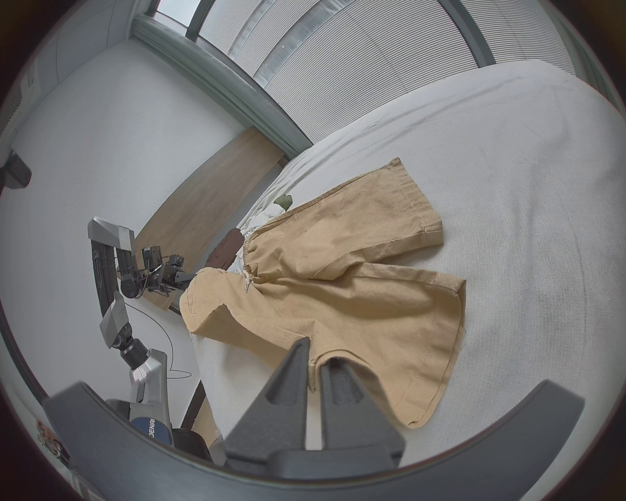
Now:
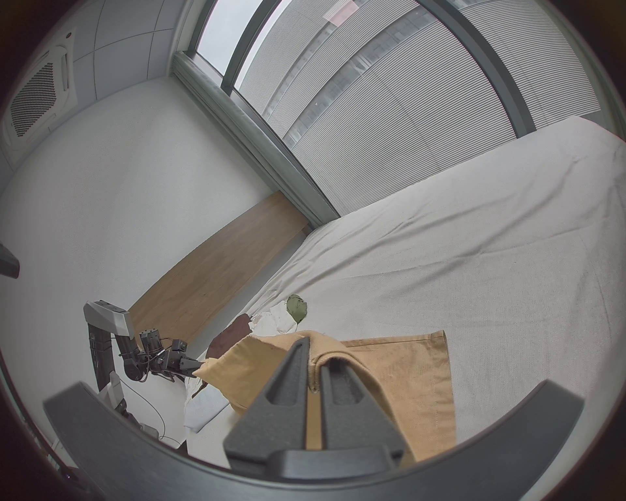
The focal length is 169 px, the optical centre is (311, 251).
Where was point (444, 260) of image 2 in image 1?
[398, 133]
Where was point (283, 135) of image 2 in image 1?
[253, 73]
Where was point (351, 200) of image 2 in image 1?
[325, 130]
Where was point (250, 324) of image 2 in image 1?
[242, 230]
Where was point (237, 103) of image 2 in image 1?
[204, 47]
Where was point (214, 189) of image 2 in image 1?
[188, 131]
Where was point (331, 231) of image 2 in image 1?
[307, 154]
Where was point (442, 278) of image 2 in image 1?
[396, 140]
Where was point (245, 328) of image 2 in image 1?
[237, 236]
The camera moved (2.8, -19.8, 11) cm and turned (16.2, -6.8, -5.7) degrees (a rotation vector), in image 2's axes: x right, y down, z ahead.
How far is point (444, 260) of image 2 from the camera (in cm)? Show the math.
Same point in image 1: (398, 133)
Lens distortion: too large to triangulate
Depth ≈ 29.7 cm
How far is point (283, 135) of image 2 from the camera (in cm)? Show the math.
Same point in image 1: (253, 73)
Lens distortion: too large to triangulate
Depth ≈ 118.4 cm
